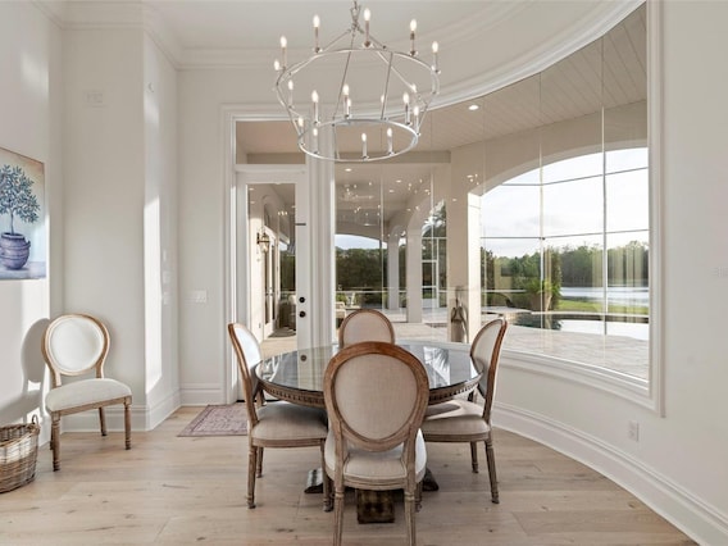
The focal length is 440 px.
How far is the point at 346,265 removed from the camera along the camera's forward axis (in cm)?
446

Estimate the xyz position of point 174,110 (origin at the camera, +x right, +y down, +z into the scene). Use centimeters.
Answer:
(-184, -157, 419)

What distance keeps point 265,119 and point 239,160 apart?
0.49m

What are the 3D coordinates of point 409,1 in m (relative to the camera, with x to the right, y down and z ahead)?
(0.37, -2.23, 3.62)

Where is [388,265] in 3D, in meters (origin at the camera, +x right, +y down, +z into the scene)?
(0.25, -0.07, 4.40)

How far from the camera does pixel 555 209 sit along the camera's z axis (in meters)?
3.57

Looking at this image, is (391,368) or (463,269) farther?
(463,269)

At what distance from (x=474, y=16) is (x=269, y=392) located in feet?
11.4

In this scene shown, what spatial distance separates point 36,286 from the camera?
10.5ft

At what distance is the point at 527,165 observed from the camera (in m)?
3.75

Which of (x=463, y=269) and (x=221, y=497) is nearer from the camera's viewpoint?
(x=221, y=497)

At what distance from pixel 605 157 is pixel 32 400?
4.50 metres

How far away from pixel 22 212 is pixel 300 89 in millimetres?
2624

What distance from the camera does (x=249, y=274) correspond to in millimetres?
4461

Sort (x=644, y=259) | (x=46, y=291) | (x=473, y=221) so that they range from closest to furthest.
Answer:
1. (x=644, y=259)
2. (x=46, y=291)
3. (x=473, y=221)

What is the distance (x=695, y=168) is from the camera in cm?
218

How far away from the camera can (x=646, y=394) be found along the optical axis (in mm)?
2497

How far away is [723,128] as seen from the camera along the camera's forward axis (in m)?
2.02

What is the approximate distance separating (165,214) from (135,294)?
2.68 feet

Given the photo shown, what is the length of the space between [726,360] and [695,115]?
1.16m

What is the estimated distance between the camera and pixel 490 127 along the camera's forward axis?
3.94m

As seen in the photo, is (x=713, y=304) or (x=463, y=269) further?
(x=463, y=269)

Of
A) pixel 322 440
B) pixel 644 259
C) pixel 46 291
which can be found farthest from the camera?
pixel 46 291
